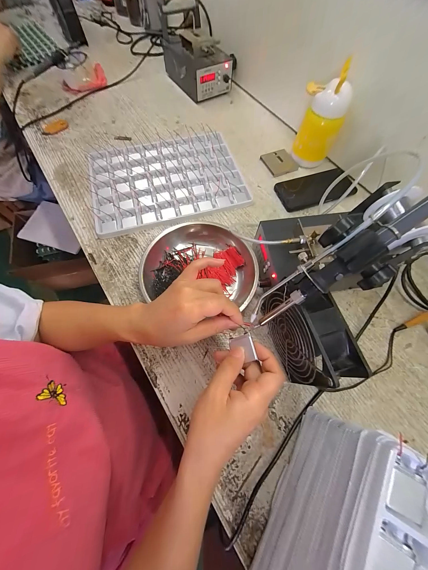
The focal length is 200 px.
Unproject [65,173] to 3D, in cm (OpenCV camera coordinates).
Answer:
(-32.0, -24.1, 44.1)

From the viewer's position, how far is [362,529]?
0.146 metres

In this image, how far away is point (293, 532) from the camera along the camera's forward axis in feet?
0.652

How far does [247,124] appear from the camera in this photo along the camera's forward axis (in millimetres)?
518

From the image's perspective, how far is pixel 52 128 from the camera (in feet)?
1.625

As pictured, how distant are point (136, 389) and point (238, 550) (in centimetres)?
26.0

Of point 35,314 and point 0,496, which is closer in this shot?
point 0,496

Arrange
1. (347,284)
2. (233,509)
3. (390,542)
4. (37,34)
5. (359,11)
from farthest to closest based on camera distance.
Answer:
(37,34) > (359,11) > (347,284) > (233,509) > (390,542)

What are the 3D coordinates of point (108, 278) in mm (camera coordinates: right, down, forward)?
(-183, -11, 355)

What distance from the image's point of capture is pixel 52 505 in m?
0.188

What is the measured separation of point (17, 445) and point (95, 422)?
0.254 feet

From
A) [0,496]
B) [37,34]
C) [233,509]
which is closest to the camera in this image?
[0,496]

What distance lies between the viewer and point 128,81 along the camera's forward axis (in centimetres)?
57.5

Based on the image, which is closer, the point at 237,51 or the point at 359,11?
the point at 359,11

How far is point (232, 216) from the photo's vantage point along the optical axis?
413 millimetres

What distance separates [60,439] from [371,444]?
0.981 feet

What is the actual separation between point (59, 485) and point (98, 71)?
88.3 cm

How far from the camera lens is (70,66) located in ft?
1.727

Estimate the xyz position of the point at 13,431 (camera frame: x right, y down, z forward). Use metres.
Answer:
(-0.183, 0.134, 0.186)

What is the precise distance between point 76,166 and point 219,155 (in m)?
0.320

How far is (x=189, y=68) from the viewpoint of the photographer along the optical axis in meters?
0.513

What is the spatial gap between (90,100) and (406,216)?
75.0 cm

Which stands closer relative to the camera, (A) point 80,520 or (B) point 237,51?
(A) point 80,520
